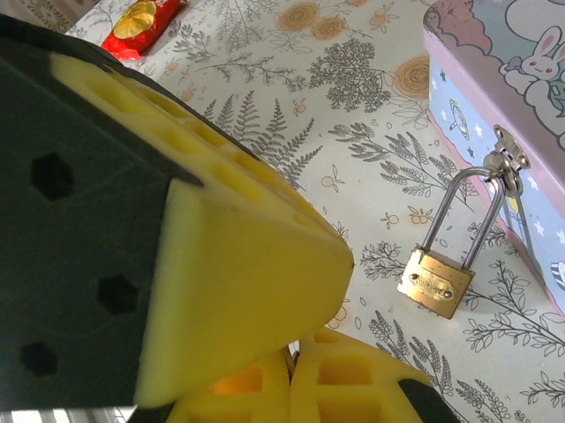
Query: Whats the length of the brass padlock at x=434, y=279
(Unit: cm) Number only.
Result: 7.1
Query: please estimate depth for the brass padlock at x=434, y=279
(Unit: cm) Number only.
Result: 16.8
